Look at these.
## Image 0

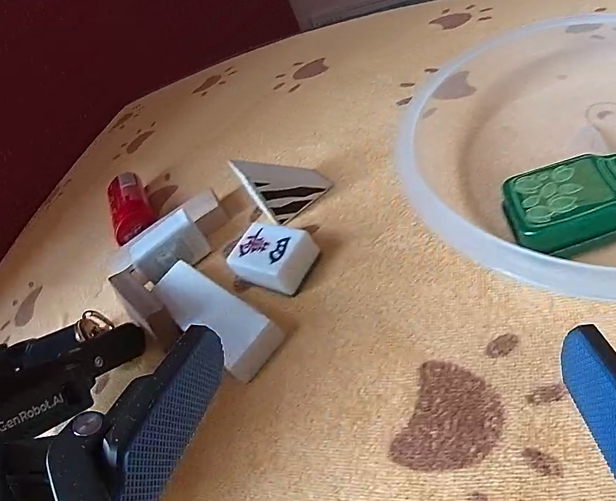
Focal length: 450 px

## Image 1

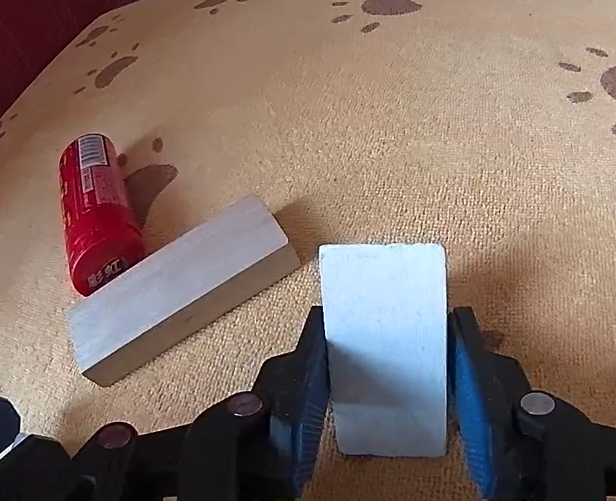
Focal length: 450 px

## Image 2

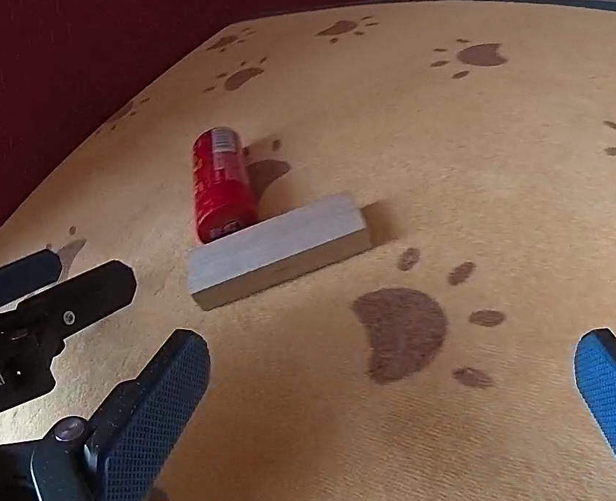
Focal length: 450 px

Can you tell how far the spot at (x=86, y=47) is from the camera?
419 millimeters.
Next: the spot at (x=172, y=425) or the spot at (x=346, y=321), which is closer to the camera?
The spot at (x=172, y=425).
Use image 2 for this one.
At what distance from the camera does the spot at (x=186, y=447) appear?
169 millimeters.
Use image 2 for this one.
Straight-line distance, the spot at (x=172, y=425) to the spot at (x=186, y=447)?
89 millimeters.
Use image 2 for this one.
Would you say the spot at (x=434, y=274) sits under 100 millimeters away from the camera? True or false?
False.
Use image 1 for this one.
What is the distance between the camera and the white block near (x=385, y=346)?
105 millimeters.
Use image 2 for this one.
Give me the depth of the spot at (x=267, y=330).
196 millimeters.
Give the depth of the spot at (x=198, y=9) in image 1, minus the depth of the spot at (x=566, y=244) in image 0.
188 millimeters.
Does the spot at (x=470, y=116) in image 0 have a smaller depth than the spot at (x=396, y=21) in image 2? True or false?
True.
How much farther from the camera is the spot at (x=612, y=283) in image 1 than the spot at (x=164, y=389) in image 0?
25 millimeters.
